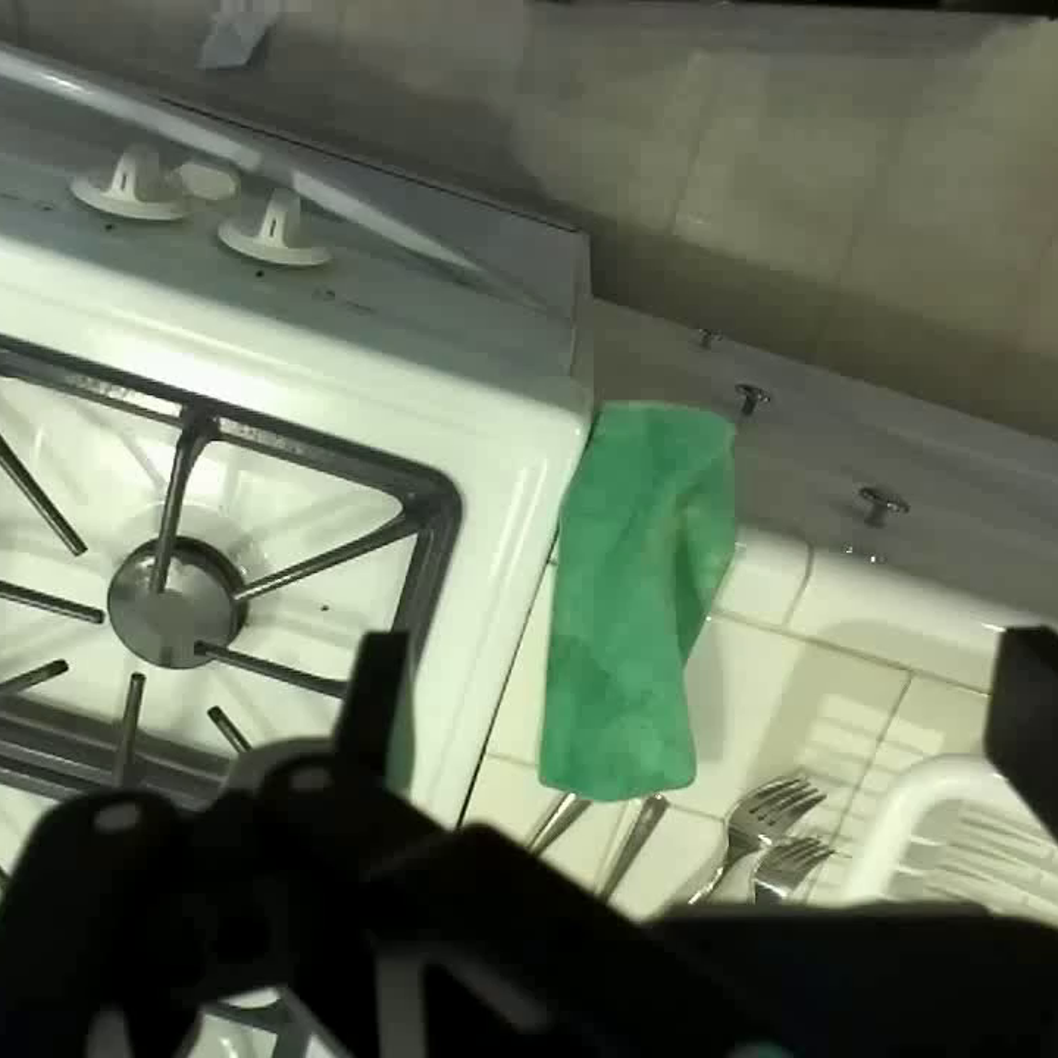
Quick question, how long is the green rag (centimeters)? 19.9 cm
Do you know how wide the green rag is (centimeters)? 7.7 cm
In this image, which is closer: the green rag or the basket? The basket
